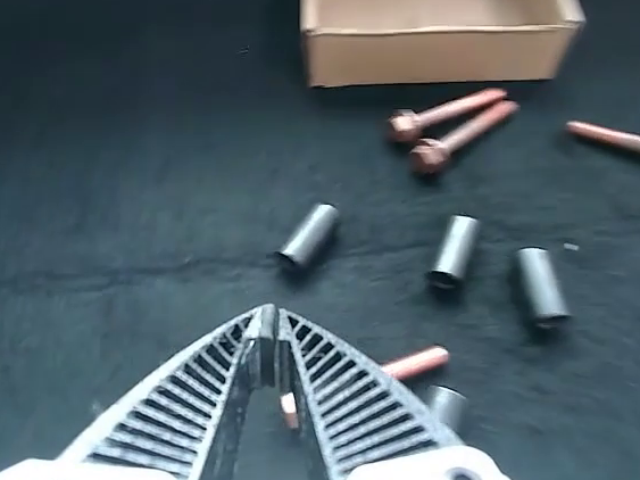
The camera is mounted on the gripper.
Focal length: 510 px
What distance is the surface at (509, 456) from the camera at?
Around 21.2 centimeters.

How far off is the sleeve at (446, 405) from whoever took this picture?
Around 22.6 centimeters.

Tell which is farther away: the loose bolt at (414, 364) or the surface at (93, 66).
The surface at (93, 66).

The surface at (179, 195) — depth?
Around 33.4 centimeters.

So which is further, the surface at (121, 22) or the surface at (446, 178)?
The surface at (121, 22).

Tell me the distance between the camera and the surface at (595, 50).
Around 38.9 centimeters.

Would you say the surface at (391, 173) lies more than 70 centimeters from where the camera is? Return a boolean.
False

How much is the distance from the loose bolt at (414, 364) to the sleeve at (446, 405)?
Around 2.3 centimeters.

